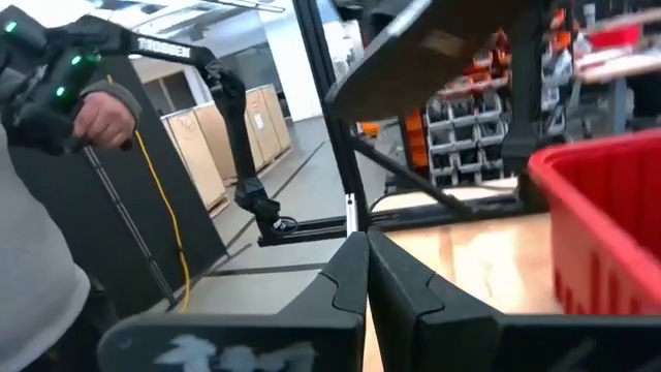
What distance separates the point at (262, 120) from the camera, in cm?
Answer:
Approximately 463.2cm.
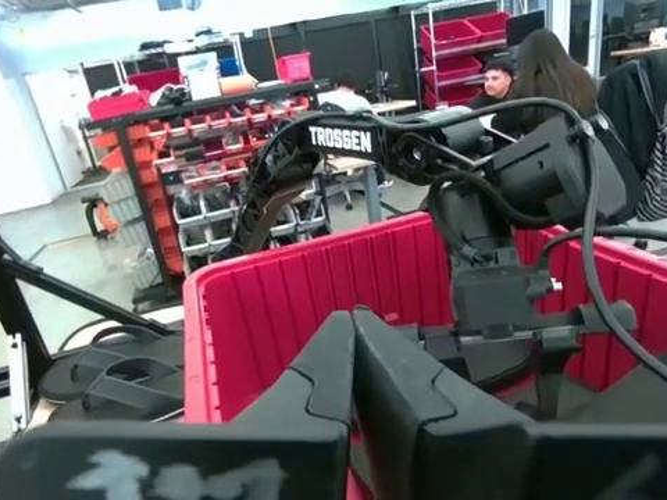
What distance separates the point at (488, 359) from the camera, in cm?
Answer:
Approximately 58.6cm.
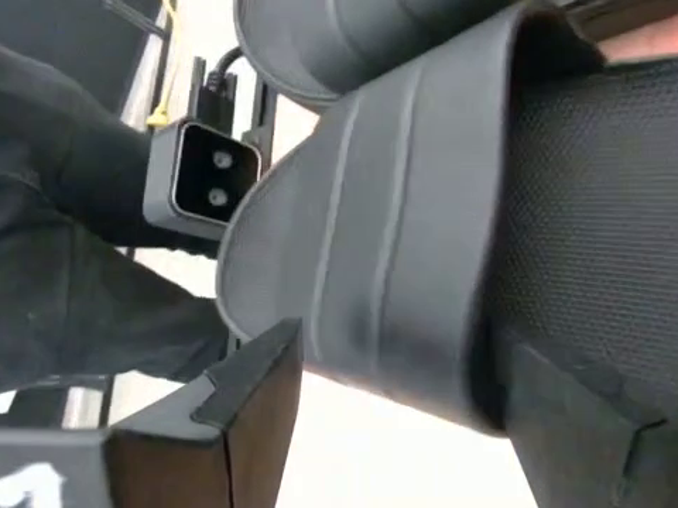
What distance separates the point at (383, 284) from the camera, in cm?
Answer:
Approximately 11.3cm.
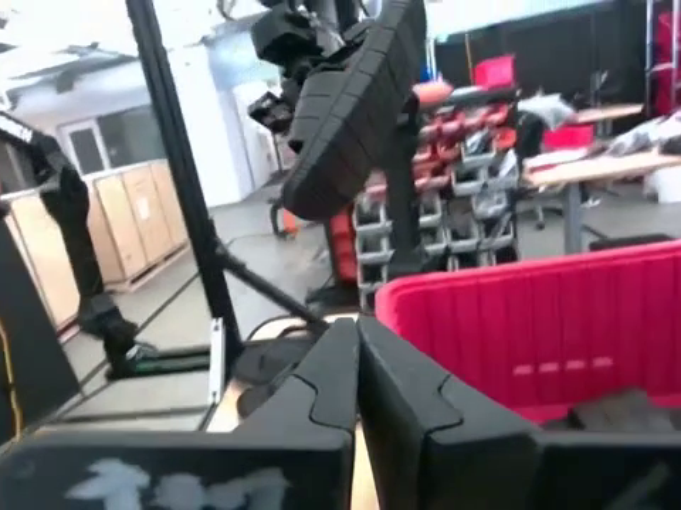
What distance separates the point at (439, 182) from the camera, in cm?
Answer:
Approximately 239.9cm.
